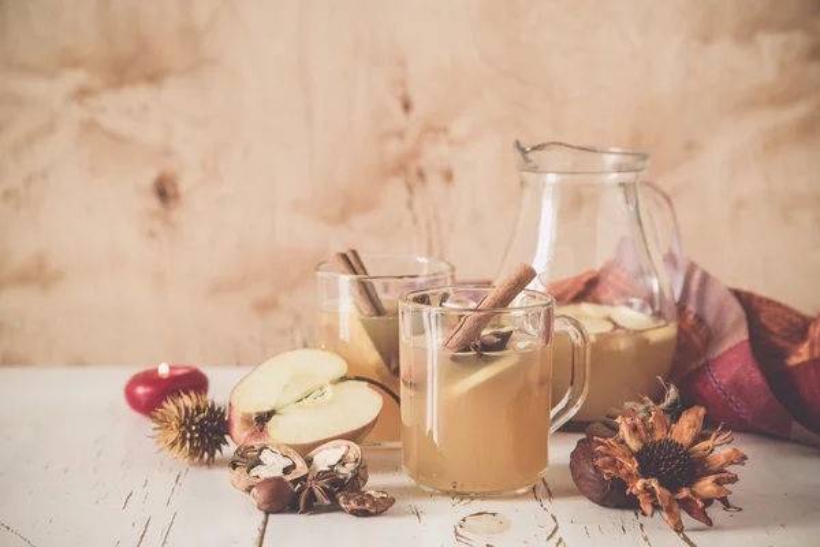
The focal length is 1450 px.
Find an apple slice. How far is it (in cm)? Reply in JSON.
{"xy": [302, 402], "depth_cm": 82.3}
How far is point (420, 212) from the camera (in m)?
1.138
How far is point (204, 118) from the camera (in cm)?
112.6
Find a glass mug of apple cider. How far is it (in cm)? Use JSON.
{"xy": [481, 390], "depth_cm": 76.1}
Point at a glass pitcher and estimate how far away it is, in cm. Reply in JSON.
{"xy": [603, 265], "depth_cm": 89.0}
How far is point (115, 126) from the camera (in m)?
1.130
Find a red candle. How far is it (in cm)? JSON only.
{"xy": [161, 386], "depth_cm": 93.5}
